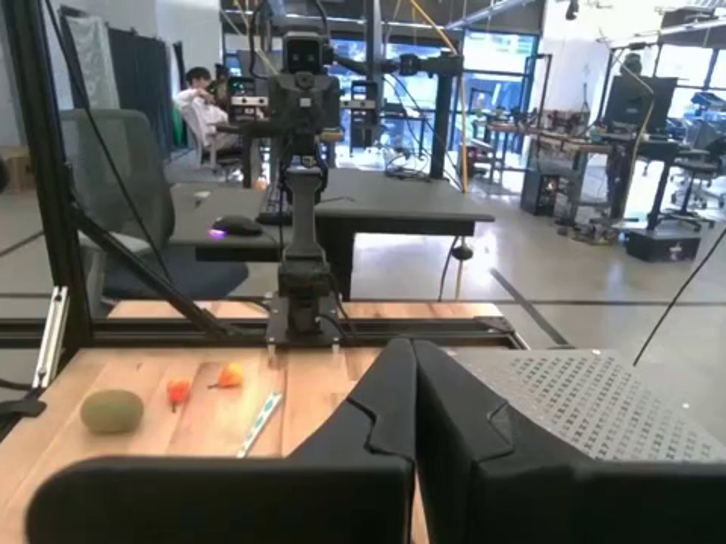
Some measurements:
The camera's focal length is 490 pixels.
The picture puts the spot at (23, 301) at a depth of 9.1 feet.
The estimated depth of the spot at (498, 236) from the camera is 15.2 feet.
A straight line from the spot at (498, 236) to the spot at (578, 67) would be 6.5 feet long.
